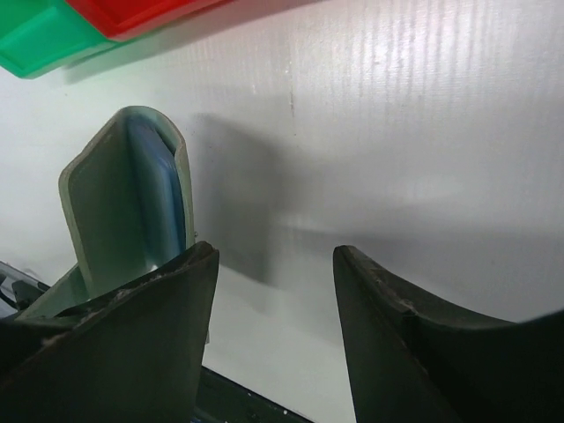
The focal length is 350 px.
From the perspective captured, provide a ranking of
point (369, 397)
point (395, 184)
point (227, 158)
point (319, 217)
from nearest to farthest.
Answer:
1. point (369, 397)
2. point (395, 184)
3. point (319, 217)
4. point (227, 158)

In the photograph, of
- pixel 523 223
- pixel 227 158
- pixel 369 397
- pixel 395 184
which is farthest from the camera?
pixel 227 158

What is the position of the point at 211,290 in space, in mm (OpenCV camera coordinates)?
(-29, 32, 138)

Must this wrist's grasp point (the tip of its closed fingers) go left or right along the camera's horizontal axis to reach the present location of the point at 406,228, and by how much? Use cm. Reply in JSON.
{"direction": "right", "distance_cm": 5.5}

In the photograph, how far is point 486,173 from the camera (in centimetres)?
12.7

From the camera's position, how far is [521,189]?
0.122 metres

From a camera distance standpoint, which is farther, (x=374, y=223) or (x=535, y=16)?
(x=374, y=223)

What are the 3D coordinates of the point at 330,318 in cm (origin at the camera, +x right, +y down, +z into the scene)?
(2.5, 5.8, 18.4)

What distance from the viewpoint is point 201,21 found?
17.9cm

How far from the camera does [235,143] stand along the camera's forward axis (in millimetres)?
187

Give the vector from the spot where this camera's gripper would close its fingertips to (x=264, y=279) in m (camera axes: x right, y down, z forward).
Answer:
(-0.009, 0.022, 0.052)

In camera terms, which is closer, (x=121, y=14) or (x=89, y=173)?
(x=89, y=173)

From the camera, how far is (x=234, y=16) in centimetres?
16.7

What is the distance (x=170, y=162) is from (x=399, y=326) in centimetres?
11.0

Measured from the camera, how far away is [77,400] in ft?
0.176

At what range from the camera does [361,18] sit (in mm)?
137

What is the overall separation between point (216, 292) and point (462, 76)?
0.184m

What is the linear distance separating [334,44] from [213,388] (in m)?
0.251

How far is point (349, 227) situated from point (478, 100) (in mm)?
74

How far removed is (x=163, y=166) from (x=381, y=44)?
0.330 feet

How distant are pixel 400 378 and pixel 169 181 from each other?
113mm

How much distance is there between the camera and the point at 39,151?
0.316 m

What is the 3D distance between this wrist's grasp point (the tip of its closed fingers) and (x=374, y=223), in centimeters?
4.6

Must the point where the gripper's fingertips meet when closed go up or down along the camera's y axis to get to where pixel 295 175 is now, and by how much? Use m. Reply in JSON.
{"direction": "up", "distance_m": 0.036}

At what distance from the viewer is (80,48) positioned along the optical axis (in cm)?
18.9

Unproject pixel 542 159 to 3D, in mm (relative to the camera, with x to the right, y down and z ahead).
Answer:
(88, -17, 117)

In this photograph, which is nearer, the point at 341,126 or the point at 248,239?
the point at 341,126
